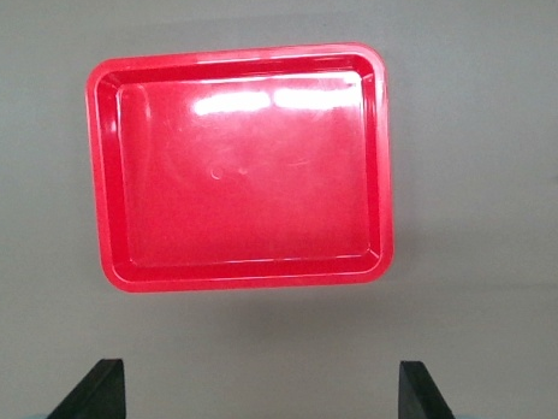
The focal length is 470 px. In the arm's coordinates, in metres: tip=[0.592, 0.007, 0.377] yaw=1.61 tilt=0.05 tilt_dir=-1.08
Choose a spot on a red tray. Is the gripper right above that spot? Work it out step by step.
Red tray: at (241, 167)
Going straight down, the gripper lands at: (300, 210)
Gap right in the image ≈ -0.068 m
Gap up in the image ≈ 0.051 m
Image right, in the arm's axes = (cos(yaw), sin(yaw)) = (cos(1.61), sin(1.61)) = (-0.039, 0.999)
Image up, in the arm's axes = (-sin(yaw), cos(yaw)) = (-0.999, -0.039)
Move = gap right * image right + gap up * image up = -0.068 * (-0.039, 0.999) + 0.051 * (-0.999, -0.039) = (-0.048, -0.070) m
New position = tip + move = (0.592, 0.007) + (-0.048, -0.070) = (0.544, -0.063) m
Length of the move = sqrt((-0.048)^2 + (-0.070)^2) = 0.085 m
Lined up (within 0.02 m)? 0.085 >= 0.02, so no
